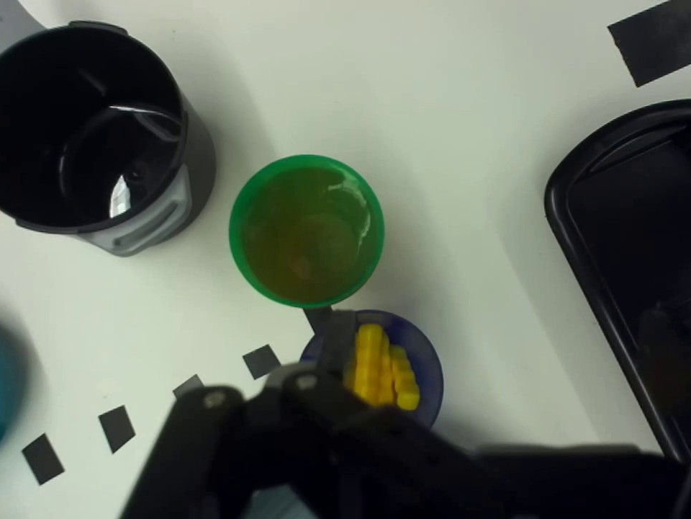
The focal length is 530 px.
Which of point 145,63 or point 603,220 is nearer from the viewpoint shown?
point 145,63

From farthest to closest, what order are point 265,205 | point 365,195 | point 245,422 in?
point 265,205, point 365,195, point 245,422

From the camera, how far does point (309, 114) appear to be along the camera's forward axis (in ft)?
1.20

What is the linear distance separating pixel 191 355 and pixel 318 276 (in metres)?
0.10

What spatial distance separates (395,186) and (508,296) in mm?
107

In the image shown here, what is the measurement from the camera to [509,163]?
1.168 feet

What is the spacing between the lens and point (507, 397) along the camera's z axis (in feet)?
1.12

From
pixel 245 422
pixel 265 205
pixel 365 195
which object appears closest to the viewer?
pixel 245 422

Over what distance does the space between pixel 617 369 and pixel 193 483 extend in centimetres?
32.4

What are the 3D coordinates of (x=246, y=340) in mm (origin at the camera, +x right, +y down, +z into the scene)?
(-65, 54, 359)

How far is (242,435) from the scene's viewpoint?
0.11 metres

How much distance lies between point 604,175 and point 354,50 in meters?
0.19

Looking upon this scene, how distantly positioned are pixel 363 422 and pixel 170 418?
0.04 m

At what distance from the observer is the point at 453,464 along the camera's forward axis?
8.2cm

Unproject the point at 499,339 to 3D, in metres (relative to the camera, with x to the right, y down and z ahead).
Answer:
(0.103, 0.054, 0.345)

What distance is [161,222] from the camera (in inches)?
11.34

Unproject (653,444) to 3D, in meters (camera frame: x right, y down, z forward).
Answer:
(0.203, 0.122, 0.332)

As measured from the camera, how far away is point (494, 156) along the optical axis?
1.172ft

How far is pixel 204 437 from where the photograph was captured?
3.93 inches

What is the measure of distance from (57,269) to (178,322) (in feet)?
0.29

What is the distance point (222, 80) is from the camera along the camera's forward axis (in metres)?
0.37

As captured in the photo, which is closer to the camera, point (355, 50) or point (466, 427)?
point (466, 427)

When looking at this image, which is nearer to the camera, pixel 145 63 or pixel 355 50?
pixel 145 63
